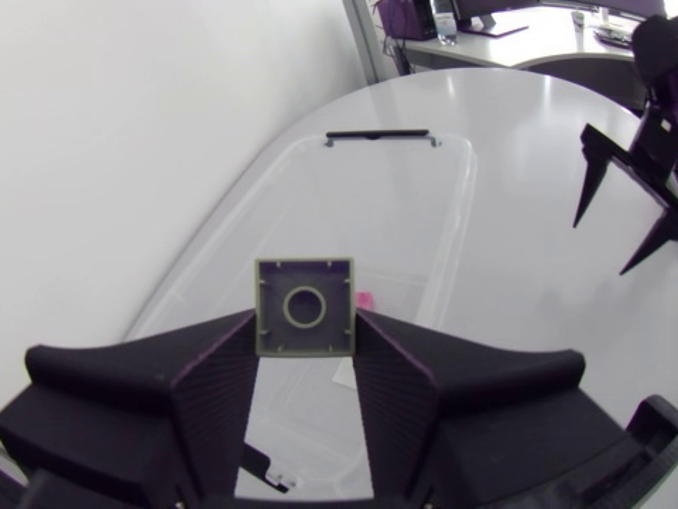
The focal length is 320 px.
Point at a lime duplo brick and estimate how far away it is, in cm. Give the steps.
Pixel: (305, 300)
Edges: (256, 308), (353, 308)
Size in the image = 353 - 256 = 97 px
True size ≈ 3.2 cm
Depth = focal length × true size / size in the image = 320 × 3.2 / 97 = 10.6 cm
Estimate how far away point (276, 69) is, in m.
0.83
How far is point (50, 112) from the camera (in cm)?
33.9
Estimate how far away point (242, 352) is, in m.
0.08
